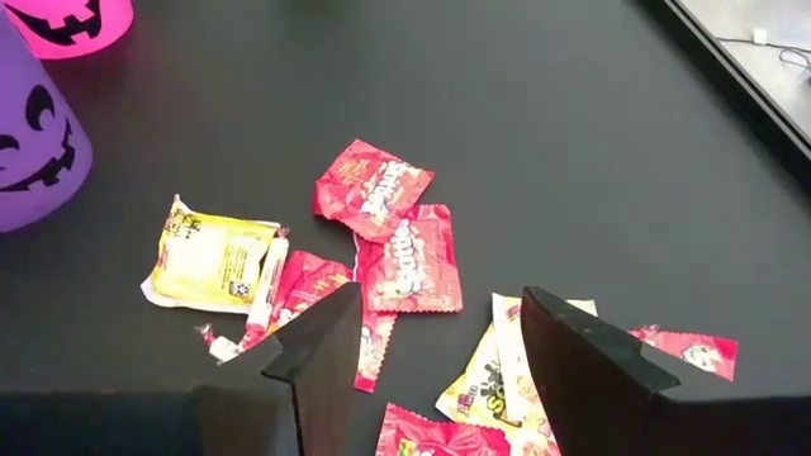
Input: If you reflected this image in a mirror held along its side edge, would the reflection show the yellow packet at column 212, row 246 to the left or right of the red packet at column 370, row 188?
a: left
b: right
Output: b
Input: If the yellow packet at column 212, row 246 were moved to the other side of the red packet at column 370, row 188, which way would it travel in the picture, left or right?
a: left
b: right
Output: b
